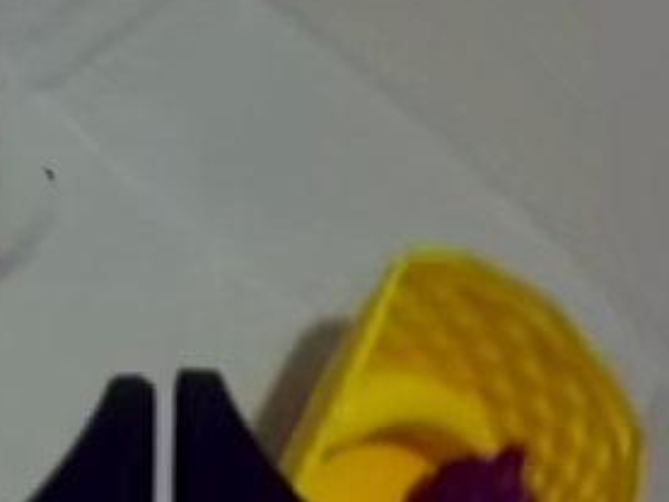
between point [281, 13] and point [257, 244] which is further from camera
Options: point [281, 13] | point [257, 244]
point [281, 13]
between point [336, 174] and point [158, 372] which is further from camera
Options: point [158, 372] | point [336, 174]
point [336, 174]
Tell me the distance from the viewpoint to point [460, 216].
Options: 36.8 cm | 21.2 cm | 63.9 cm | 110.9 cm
63.9 cm
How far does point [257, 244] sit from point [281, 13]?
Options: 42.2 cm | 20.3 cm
20.3 cm
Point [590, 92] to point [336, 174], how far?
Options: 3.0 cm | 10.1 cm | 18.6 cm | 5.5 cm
18.6 cm
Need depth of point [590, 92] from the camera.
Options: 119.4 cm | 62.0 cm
62.0 cm
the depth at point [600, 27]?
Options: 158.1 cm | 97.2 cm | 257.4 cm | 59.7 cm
59.7 cm
